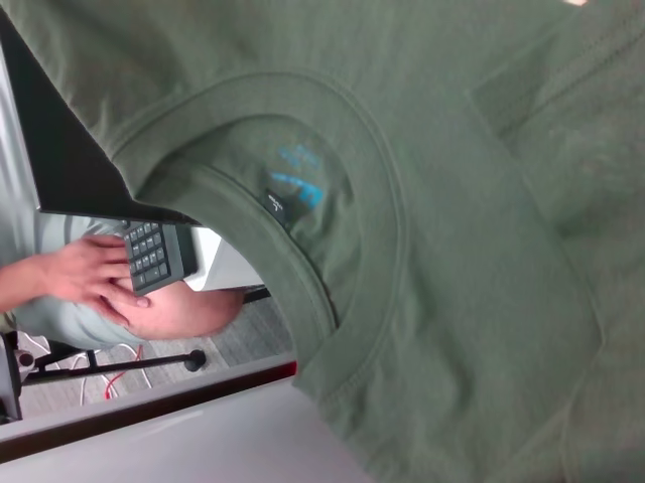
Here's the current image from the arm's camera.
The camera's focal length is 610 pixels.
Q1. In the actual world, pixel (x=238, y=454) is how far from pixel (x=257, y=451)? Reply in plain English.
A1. The distance is about 1.6 cm.

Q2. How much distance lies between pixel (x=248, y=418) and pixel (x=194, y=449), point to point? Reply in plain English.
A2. Looks like 5.7 cm.

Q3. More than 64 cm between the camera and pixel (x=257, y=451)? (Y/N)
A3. N.

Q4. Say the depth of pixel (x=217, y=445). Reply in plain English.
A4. Close to 51.3 cm.

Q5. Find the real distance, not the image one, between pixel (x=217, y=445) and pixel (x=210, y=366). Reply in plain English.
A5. Just about 120.2 cm.

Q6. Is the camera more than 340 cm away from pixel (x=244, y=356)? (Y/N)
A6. N.

